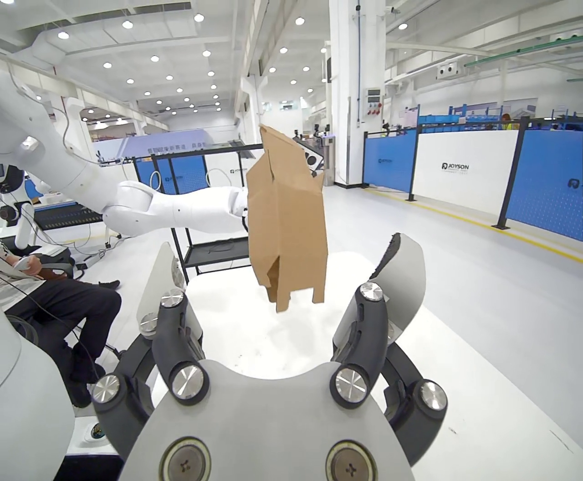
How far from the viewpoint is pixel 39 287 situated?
80.9 cm

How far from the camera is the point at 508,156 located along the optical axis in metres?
2.11

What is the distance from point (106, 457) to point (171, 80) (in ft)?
21.56

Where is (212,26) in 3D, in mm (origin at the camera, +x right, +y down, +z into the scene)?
(-1179, -3870, 3845)

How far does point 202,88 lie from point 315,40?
290.3 centimetres

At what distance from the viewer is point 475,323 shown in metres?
1.18

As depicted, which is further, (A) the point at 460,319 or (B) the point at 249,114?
(B) the point at 249,114

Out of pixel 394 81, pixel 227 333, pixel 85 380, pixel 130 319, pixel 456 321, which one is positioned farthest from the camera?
pixel 394 81

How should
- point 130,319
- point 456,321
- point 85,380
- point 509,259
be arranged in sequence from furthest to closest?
point 509,259 → point 130,319 → point 456,321 → point 85,380

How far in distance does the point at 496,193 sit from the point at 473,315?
6.412ft

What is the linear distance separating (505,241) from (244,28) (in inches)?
215.25

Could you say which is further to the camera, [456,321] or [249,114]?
[249,114]

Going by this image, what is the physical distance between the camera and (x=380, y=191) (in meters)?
4.20

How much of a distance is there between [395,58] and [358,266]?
19.334 ft

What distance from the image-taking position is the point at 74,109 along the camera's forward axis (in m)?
4.00

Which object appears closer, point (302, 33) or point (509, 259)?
point (509, 259)

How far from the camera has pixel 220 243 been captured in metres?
1.67

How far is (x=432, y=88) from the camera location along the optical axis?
399.1 centimetres

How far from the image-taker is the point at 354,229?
2.59 metres

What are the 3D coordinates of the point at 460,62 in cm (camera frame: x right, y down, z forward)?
(340.7, -317.9, 359.6)

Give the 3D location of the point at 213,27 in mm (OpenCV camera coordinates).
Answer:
(-1167, -3887, 3892)

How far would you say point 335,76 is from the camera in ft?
12.81

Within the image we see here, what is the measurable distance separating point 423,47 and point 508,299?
475.5 centimetres
